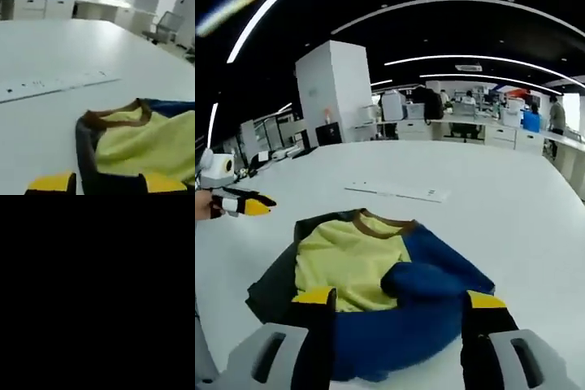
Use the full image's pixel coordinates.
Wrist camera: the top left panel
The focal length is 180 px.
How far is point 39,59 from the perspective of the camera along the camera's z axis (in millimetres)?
455

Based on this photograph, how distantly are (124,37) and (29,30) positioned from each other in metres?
0.423

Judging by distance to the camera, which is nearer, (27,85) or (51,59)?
(27,85)

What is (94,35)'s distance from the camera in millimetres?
751

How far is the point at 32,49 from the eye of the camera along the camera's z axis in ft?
1.644

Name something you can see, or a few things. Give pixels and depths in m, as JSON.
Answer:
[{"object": "white power strip", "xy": [55, 84], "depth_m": 0.374}]

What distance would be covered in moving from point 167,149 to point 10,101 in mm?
276

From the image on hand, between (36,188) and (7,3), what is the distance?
2498 millimetres

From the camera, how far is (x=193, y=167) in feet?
0.722

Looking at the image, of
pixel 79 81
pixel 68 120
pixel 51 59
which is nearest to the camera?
pixel 68 120

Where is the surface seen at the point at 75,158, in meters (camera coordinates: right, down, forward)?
(-0.030, 0.082, 0.238)

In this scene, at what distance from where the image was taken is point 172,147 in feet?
0.842

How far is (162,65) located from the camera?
2.032ft

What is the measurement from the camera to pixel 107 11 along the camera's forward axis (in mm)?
2775

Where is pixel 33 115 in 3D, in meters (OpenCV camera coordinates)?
(-0.105, 0.030, 0.288)

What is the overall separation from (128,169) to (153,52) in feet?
1.981

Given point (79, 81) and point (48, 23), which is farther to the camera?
point (48, 23)

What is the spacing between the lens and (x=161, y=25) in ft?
9.664
